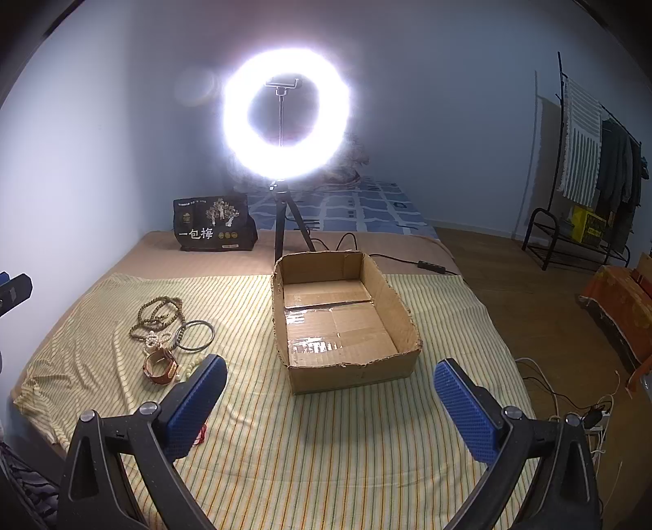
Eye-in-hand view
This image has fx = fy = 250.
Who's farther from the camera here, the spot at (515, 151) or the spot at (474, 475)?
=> The spot at (515, 151) lies farther out.
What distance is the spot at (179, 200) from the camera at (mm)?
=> Depth: 582 millimetres.
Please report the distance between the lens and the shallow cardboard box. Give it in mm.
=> The camera is 341 millimetres from the shallow cardboard box.
